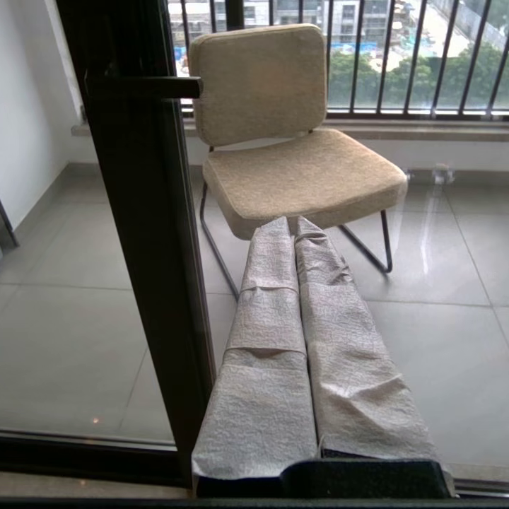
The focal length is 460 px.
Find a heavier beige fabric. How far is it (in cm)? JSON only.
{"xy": [256, 64], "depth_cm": 161.5}
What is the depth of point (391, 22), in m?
1.839
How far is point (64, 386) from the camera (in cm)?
142.1
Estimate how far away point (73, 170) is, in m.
2.266
